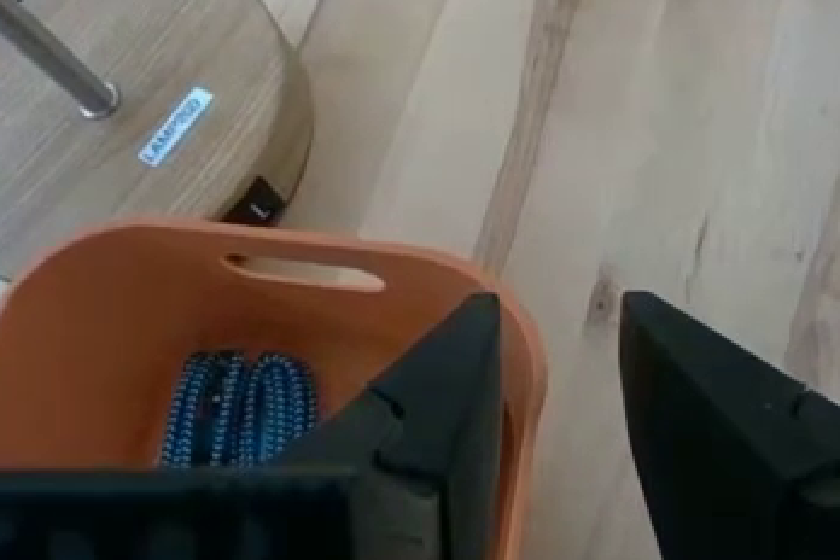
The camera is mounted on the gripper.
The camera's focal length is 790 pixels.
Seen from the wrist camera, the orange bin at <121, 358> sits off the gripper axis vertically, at 7.8 cm down.
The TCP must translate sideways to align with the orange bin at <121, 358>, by 12.4 cm to the left.
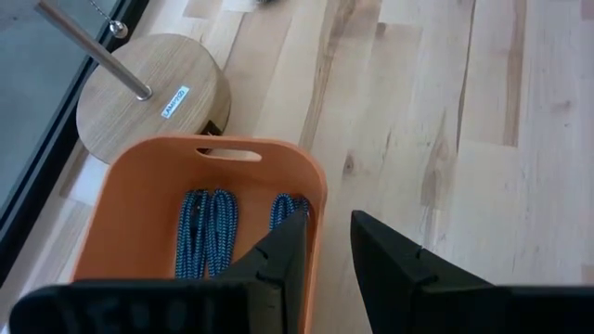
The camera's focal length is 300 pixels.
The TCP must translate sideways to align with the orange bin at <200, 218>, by 9.1 cm to the left.
